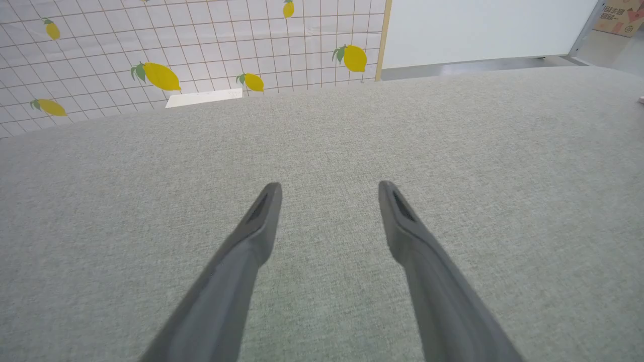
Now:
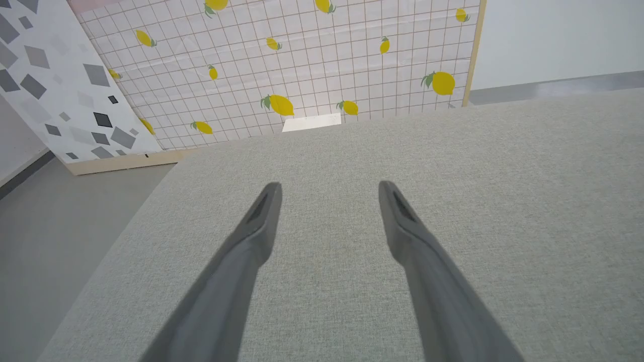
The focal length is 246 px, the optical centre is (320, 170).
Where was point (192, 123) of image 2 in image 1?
[33, 102]
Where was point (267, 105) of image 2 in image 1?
[142, 77]
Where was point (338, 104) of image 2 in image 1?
[238, 78]
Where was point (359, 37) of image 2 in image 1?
out of view
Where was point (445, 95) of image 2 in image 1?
[357, 72]
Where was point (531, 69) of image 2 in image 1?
[435, 50]
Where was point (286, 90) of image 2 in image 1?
[165, 57]
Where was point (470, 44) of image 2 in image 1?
[380, 16]
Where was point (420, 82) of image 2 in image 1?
[331, 55]
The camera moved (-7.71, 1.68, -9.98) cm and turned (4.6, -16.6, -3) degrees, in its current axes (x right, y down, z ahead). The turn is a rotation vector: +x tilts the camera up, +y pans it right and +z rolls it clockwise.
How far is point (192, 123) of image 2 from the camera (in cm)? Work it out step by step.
In image 1: (33, 102)
Lens distortion: too large to triangulate
Depth ≈ 98.7 cm
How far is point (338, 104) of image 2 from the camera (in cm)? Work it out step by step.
In image 1: (238, 78)
Lens distortion: small
Corrected for the turn = (238, 78) rotated by (-4.6, 16.6, 3) degrees = (317, 102)
Shift in x = 317 − 338 = -21 px
Pixels from centre = 317 − 320 = -3 px
Depth = (focal length × move right − pixels from centre × move ahead) ÷ shift = (246 × (-7.71) − (-3) × (-9.98)) ÷ (-21) = (-1896.66 − 29.94) ÷ (-21) = -1926.6 ÷ (-21) = 91.7 cm
